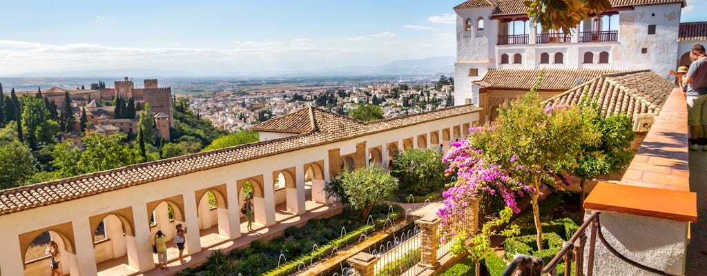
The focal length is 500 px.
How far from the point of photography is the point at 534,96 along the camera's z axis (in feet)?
34.3

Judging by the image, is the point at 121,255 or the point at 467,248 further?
the point at 121,255

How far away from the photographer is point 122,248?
47.0 feet

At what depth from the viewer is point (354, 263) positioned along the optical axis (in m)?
8.42

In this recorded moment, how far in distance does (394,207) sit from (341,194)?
2.03 meters

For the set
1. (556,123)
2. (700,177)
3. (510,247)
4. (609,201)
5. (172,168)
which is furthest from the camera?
(172,168)

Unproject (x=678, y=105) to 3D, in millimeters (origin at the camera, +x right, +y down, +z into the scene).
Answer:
(5230, -528, 8086)

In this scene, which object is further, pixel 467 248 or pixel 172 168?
pixel 172 168

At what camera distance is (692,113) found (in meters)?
6.74

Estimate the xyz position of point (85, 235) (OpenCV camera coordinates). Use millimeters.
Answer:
(-6376, 2328, 11969)

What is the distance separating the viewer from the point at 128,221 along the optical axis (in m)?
12.7

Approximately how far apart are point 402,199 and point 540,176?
364 inches

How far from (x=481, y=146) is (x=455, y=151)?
2095 mm

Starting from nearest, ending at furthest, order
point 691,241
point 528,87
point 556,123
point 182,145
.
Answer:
point 691,241 < point 556,123 < point 528,87 < point 182,145

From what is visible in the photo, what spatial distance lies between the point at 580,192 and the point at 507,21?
21489 mm

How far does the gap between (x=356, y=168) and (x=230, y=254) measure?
6939 millimetres

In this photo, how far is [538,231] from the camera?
34.2 feet

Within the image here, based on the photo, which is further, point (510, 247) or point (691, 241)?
point (510, 247)

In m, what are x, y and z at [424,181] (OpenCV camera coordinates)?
(2.73, 1.69, 19.39)

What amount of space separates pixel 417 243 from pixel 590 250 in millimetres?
9651

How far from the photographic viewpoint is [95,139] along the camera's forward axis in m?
32.4

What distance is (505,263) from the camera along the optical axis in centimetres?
1025

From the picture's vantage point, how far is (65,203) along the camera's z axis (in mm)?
11492
